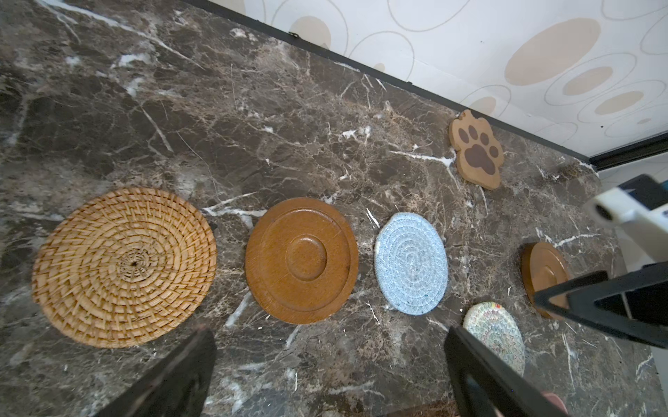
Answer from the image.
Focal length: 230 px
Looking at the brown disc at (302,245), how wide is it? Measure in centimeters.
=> I'd estimate 10.8 cm.
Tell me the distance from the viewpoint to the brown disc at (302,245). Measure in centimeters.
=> About 22.4 cm.
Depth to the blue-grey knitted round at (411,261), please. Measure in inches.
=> Somewhere near 10.7 in.
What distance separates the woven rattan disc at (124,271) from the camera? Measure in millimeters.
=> Somewhere near 170 mm.
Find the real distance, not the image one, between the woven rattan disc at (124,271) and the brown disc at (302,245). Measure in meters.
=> Approximately 0.135 m.
